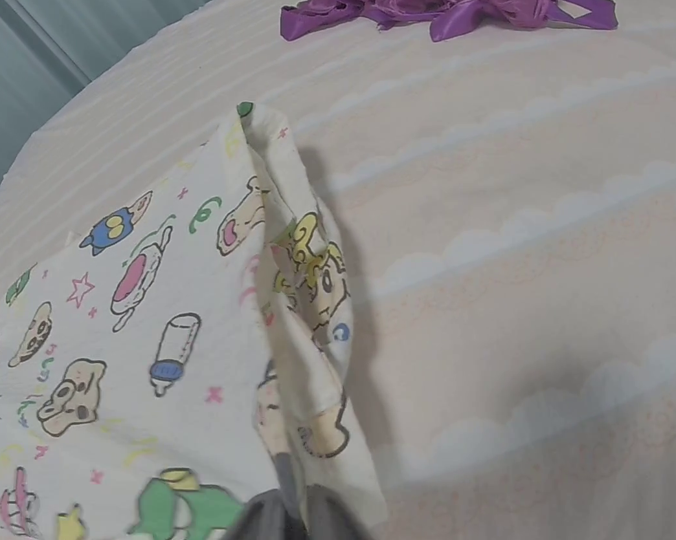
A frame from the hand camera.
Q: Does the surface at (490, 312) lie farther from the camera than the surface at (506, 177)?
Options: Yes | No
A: No
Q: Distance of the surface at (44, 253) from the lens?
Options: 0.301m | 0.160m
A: 0.301m
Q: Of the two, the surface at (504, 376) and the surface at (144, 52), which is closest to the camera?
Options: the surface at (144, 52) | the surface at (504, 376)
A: the surface at (504, 376)
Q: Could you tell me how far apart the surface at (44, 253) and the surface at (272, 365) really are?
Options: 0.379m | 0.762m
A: 0.379m
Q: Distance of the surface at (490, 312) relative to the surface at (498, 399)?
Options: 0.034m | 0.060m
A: 0.034m
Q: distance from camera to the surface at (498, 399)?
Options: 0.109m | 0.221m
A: 0.109m
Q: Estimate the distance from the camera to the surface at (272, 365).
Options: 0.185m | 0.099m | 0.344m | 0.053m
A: 0.099m
